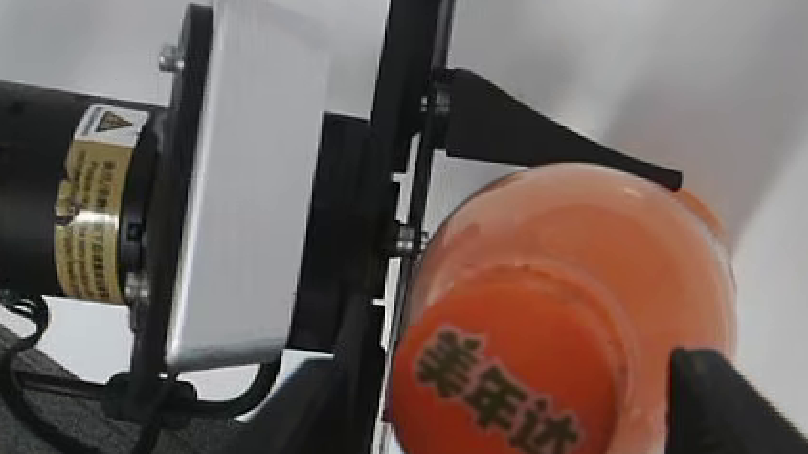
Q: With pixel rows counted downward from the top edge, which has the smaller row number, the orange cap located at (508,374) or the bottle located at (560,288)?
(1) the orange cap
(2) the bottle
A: 2
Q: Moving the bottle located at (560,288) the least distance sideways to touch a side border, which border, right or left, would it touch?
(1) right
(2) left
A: 1
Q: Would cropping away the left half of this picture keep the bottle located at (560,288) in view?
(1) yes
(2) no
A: 1
